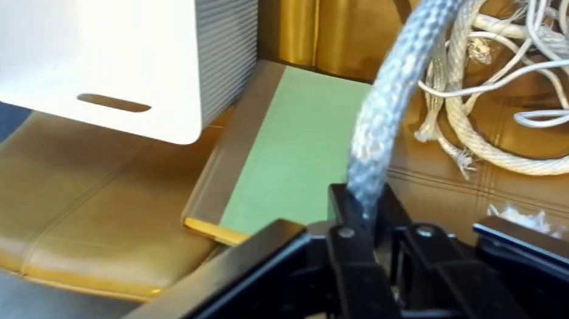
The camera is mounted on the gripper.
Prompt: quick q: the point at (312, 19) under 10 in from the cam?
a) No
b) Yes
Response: a)

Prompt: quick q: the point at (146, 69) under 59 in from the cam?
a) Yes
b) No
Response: a)

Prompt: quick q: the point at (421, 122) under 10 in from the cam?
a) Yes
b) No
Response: b)

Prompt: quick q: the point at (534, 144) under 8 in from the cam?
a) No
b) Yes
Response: a)

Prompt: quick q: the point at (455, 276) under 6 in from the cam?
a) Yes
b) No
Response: a)

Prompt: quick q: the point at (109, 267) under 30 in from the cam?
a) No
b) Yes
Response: b)

